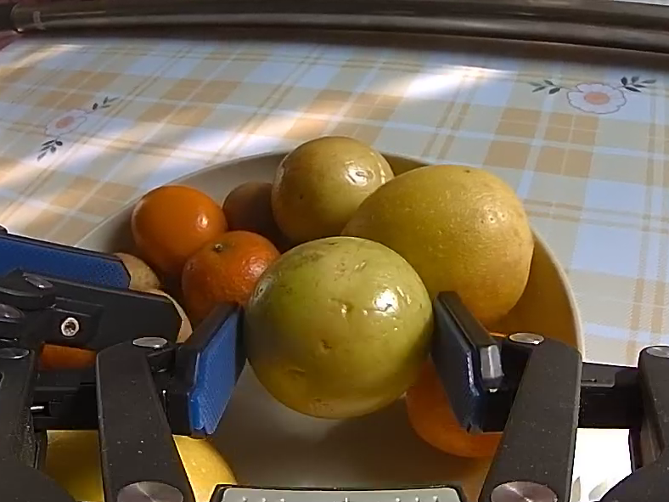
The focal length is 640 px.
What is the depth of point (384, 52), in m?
0.384
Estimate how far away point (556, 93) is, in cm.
32.0
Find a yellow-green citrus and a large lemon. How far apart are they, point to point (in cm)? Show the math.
Yellow-green citrus: at (339, 327), depth ≈ 12.2 cm
Large lemon: at (445, 242), depth ≈ 18.1 cm
Gap in the image plane ≈ 3.2 cm
Depth gap = 18.1 - 12.2 = 5.9 cm
Distance = √(gap in the image plane² + depth gap²) = √(3.2² + 5.9²) = 6.7 cm
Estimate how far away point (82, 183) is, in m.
0.328
